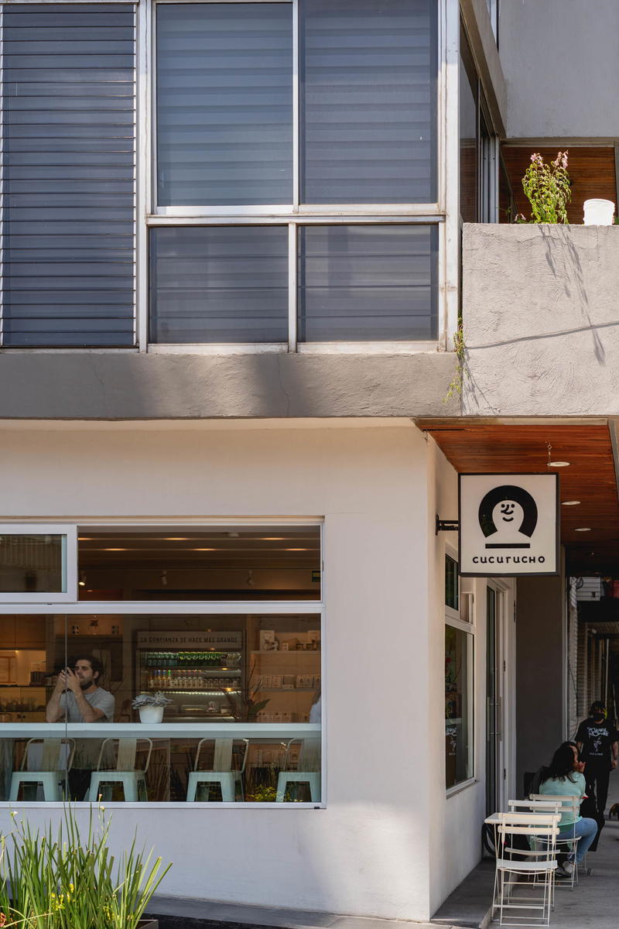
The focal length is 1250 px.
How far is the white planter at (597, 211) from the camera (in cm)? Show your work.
Edges: (583, 212), (615, 212)
Actual size ≈ 20.8 cm
Size in pixels = 615 − 583 = 32 px
Depth = focal length × actual size ÷ size in pixels = 1250 × 20.8 ÷ 32 = 812.5 cm
